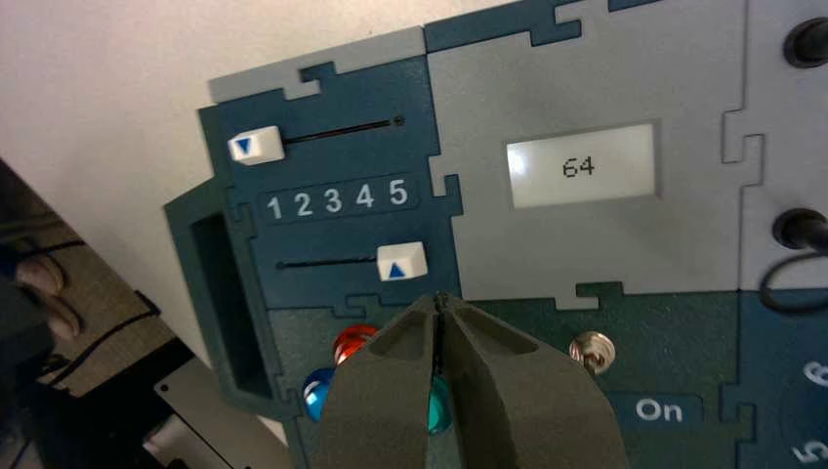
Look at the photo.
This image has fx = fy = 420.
Question: the bottom slider at (x=400, y=260), width
(1) 1.9cm
(2) 4.6cm
(3) 3.0cm
Answer: 1

Question: the top slider at (x=256, y=147), width
Answer: 1.4cm

Question: How much length does the top slider at (x=256, y=147) have?
(1) 4.5cm
(2) 2.0cm
Answer: 2

Question: Estimate the real-world distance between the display at (x=582, y=166) and the bottom slider at (x=400, y=260).
(1) 2.2cm
(2) 4.1cm
(3) 7.6cm
(4) 14.2cm
Answer: 3

Question: Work out how far the display is from the camera's viewpoint.
(1) 15.0cm
(2) 3.6cm
(3) 5.8cm
(4) 9.4cm
Answer: 1

